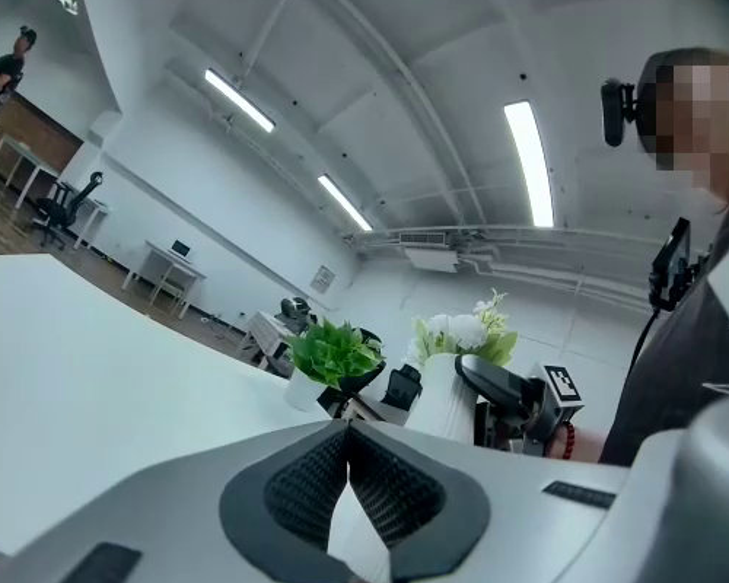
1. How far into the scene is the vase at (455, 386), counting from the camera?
It's roughly 0.7 feet from the lens.
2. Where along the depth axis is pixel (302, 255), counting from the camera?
It's roughly 15.5 feet from the lens.
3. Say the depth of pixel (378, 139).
About 9.4 feet.
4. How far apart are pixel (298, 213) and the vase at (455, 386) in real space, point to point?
approx 16.1 feet
